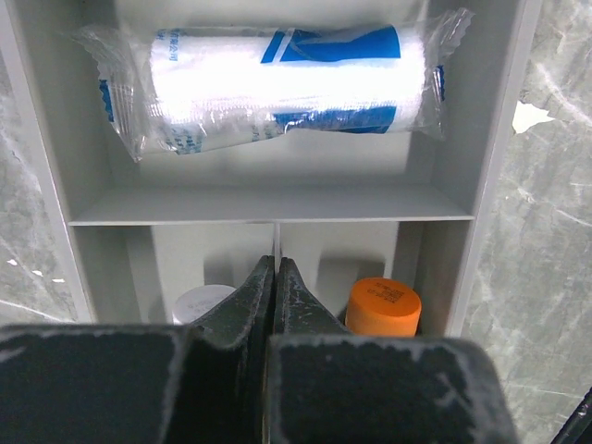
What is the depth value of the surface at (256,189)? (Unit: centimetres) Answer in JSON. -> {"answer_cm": 14.3}
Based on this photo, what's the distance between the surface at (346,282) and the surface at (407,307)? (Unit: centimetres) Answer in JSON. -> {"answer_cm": 3.9}
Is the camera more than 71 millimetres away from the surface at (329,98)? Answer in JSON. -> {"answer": true}
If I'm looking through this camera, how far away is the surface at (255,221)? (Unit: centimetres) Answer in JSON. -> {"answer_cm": 11.9}
